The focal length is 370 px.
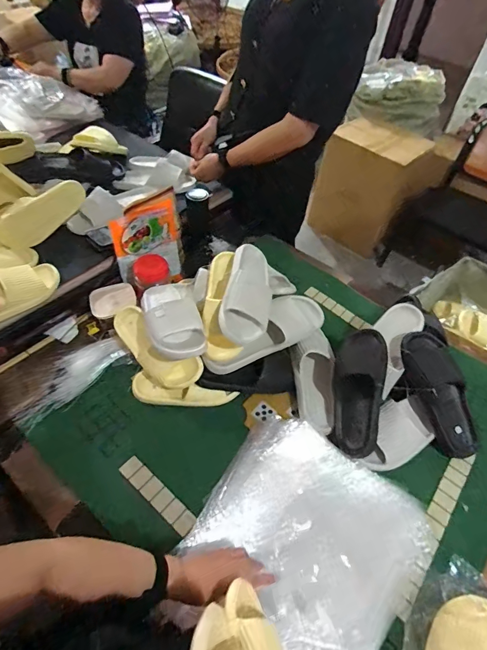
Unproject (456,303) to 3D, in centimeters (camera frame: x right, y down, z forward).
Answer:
(64.9, -6.7, 112.7)

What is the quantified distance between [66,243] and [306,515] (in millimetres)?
861

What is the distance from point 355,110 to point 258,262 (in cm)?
156.6

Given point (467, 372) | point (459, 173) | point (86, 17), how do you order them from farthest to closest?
point (459, 173)
point (86, 17)
point (467, 372)

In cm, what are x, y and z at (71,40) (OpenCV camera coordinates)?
(-69.2, -114.3, 149.0)

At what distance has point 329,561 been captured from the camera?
603 mm

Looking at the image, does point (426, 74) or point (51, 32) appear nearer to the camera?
point (51, 32)

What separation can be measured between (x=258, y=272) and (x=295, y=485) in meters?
0.439

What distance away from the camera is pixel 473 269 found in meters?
1.129

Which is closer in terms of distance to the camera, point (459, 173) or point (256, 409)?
point (256, 409)

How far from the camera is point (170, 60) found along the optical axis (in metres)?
2.388

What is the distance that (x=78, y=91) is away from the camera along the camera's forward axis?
4.601ft

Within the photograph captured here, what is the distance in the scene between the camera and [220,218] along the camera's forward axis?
1208 millimetres

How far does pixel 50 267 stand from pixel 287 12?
2.657 feet

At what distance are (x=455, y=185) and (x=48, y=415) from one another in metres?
2.001

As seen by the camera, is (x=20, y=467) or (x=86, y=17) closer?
(x=20, y=467)

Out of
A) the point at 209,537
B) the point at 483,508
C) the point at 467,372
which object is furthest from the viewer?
the point at 467,372

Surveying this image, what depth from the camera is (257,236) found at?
4.119 feet

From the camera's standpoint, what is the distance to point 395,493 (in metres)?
0.697

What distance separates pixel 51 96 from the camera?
1.254 meters

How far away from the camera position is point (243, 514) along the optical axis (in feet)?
2.129

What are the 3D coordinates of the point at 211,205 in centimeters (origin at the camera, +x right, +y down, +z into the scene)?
(-10.0, -37.5, 116.8)

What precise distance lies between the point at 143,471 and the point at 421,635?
0.527 m
